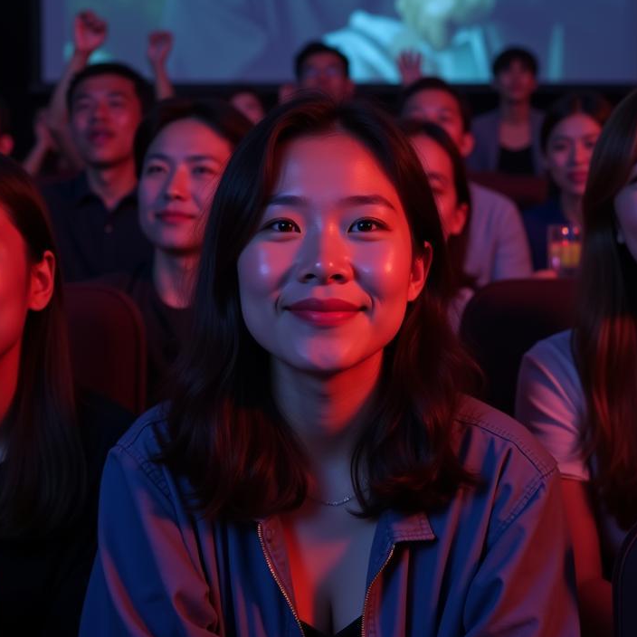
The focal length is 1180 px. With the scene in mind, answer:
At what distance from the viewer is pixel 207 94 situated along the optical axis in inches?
295

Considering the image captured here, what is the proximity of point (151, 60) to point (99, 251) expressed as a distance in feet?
6.91

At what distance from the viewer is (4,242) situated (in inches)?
62.6

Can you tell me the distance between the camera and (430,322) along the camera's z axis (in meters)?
1.44

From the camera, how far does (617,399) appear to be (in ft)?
5.74

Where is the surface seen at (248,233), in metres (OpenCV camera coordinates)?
(-0.08, -0.09, 1.32)

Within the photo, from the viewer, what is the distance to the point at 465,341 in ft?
7.03

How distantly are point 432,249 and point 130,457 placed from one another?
43 cm

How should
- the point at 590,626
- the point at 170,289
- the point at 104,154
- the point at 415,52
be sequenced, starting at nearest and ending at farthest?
1. the point at 590,626
2. the point at 170,289
3. the point at 104,154
4. the point at 415,52

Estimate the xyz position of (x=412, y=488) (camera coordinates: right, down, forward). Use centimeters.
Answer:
(10, 18, 130)

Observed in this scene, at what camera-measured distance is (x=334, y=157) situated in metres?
1.32

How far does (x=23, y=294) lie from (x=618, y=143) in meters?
0.89

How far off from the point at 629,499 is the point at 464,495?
20.1 inches

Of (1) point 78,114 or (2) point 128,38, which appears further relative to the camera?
(2) point 128,38

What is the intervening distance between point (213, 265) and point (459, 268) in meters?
1.64

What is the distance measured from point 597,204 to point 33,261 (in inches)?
33.2

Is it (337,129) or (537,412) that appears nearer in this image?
(337,129)

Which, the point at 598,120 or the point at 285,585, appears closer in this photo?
the point at 285,585

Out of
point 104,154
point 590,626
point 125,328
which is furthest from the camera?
point 104,154

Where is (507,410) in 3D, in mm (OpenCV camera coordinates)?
(341, 166, 2145)

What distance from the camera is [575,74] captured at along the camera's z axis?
8.00 meters

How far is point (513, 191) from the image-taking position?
15.5ft

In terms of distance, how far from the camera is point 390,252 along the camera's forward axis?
130cm
